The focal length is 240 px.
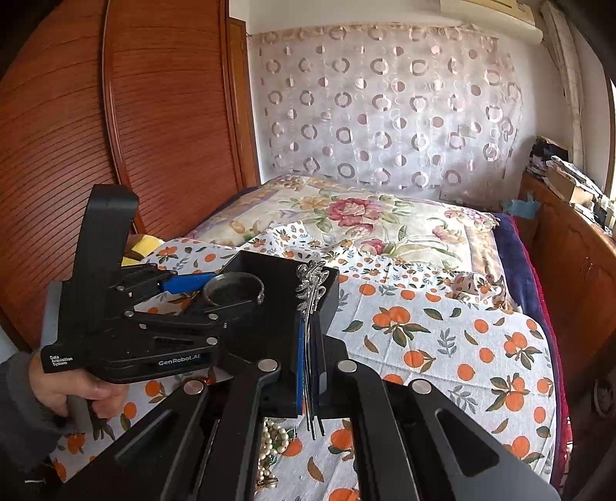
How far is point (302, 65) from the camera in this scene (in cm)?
152.3

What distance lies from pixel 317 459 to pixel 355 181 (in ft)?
6.82

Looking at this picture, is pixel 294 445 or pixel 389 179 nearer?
pixel 294 445

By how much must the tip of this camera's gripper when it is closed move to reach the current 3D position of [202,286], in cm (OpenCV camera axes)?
(-10.5, -1.0, 9.2)

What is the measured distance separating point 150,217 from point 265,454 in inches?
39.02

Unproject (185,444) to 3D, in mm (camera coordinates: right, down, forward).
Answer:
(-32, 49, 43)

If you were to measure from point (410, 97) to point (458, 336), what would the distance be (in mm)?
1876

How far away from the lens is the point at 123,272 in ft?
0.54

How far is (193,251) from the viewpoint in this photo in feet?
1.31

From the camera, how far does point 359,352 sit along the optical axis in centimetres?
22.4

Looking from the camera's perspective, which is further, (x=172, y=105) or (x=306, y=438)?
(x=172, y=105)

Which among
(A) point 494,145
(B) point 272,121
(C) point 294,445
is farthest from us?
(B) point 272,121

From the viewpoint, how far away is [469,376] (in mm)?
177

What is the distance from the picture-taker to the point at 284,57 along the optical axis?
4.989 ft

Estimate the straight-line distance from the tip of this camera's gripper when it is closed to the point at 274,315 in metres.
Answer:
0.12

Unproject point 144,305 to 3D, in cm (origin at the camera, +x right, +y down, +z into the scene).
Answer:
(-24.3, 6.9, 29.3)

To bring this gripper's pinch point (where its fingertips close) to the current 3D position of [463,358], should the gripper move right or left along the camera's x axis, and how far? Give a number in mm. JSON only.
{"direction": "right", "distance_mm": 164}

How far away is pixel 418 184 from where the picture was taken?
5.780 ft

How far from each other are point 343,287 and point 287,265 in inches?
3.27

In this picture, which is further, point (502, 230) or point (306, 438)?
point (502, 230)

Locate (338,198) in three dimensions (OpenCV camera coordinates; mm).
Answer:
(170, -327, 1227)

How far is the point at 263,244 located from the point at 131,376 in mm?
668

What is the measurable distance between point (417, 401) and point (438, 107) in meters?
2.00

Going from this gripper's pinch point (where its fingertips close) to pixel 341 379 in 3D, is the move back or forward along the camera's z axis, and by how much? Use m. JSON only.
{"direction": "back", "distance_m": 0.055}

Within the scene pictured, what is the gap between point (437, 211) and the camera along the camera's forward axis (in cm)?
104.6

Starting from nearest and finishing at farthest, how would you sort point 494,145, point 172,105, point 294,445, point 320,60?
point 294,445
point 172,105
point 494,145
point 320,60

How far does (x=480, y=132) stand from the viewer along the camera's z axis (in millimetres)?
1259
